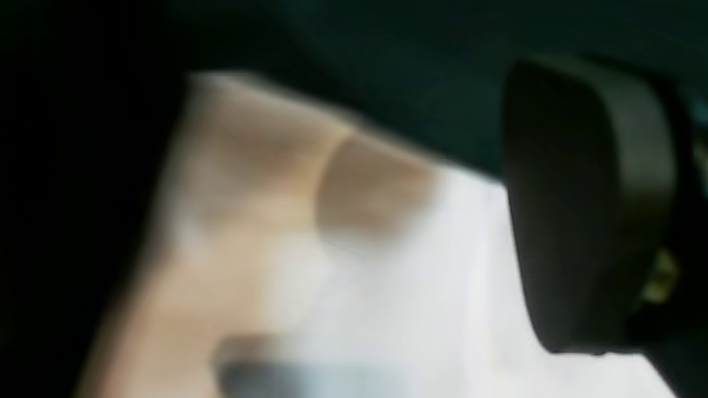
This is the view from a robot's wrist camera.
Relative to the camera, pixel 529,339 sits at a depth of 15.3 centimeters.
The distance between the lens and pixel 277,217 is 14.2 centimeters.
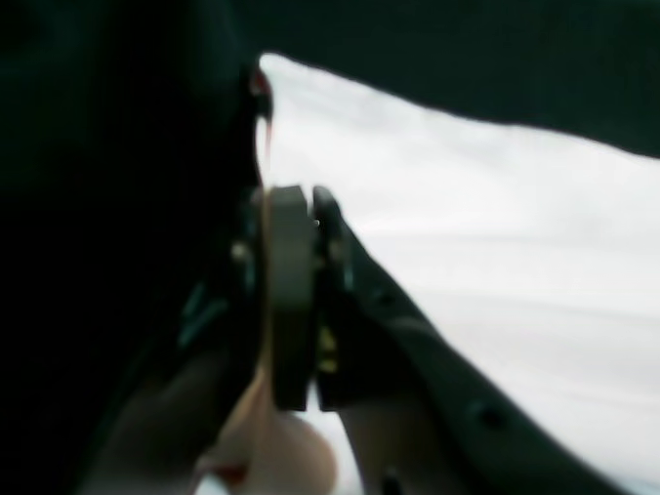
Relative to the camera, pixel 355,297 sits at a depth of 8.6 centimeters.
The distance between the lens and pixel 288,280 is 9.8 centimeters.
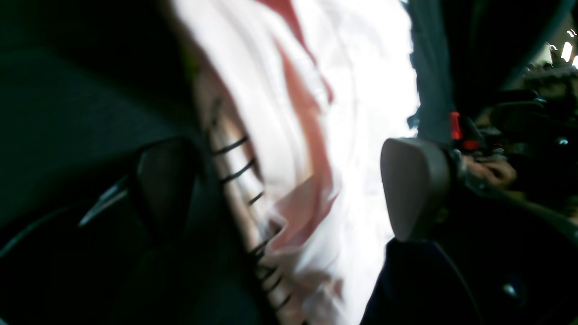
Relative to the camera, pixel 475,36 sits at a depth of 48.7 centimeters.
